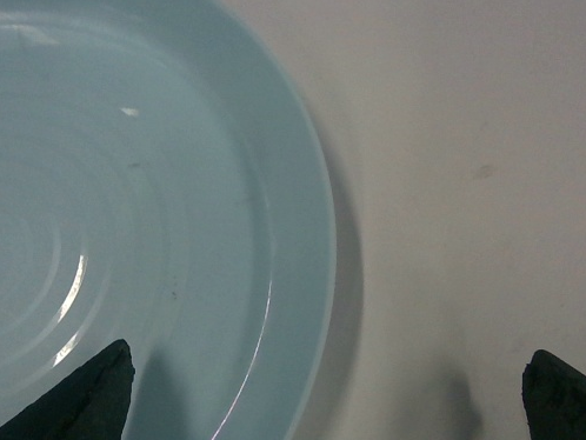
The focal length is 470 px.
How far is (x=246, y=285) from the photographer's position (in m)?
0.115

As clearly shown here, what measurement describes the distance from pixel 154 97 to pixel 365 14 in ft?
0.232

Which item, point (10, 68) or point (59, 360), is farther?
point (10, 68)

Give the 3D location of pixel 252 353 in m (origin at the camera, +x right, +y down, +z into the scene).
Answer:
(-0.010, 0.031, 0.108)

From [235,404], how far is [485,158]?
0.310 feet

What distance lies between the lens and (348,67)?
144 mm

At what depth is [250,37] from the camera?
0.136 m

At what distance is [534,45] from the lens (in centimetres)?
15.2

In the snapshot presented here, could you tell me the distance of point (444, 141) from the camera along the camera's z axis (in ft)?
0.447

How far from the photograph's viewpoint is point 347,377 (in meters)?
0.109

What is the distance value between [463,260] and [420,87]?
54 millimetres

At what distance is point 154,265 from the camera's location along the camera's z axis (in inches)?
4.61

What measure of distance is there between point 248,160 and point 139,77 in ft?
0.138

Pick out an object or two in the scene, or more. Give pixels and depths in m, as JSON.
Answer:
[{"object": "pale sky-blue glossy plastic tray", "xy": [78, 230], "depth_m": 0.120}]

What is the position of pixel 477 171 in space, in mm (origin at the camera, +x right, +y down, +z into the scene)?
(51, -13, 133)

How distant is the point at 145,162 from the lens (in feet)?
0.419

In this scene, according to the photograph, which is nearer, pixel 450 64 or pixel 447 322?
pixel 447 322
